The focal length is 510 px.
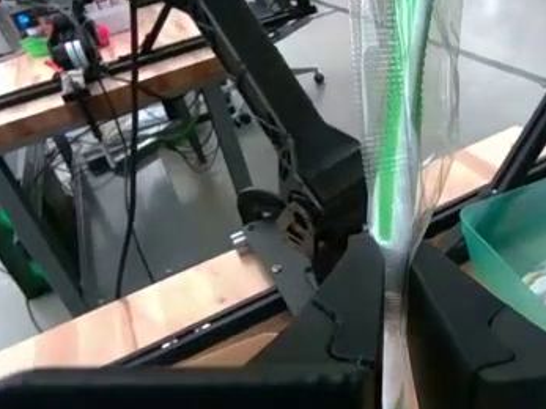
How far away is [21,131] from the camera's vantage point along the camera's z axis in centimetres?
132.2

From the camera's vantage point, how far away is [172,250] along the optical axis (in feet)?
6.75

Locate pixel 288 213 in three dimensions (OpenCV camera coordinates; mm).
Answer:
(16, 7, 460)

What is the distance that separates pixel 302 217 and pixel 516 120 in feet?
7.36

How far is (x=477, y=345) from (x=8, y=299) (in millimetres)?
2469

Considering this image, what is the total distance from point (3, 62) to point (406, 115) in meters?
2.01

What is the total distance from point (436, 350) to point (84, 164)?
8.653 feet

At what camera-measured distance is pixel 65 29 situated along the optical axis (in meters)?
1.29

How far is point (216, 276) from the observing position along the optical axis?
1.977 feet

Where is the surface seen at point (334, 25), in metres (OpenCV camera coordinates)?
(0.536, -1.553, 4.342)

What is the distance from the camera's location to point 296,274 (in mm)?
529

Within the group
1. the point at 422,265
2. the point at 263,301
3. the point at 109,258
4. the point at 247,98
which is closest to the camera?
the point at 422,265

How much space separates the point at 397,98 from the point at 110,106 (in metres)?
1.34

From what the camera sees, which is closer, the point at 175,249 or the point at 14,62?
the point at 14,62

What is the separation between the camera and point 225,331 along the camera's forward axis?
0.51 metres

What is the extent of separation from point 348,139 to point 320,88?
2.92m

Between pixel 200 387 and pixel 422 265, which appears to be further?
pixel 422 265

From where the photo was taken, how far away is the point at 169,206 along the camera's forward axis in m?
2.35

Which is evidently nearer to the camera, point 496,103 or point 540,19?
point 496,103

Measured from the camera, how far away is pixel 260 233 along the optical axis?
24.09 inches

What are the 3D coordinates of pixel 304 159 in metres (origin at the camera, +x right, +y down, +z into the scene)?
(0.027, -0.037, 0.425)

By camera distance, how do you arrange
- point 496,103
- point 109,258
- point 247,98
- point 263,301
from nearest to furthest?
point 247,98 → point 263,301 → point 109,258 → point 496,103

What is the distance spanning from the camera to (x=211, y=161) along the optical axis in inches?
103.65
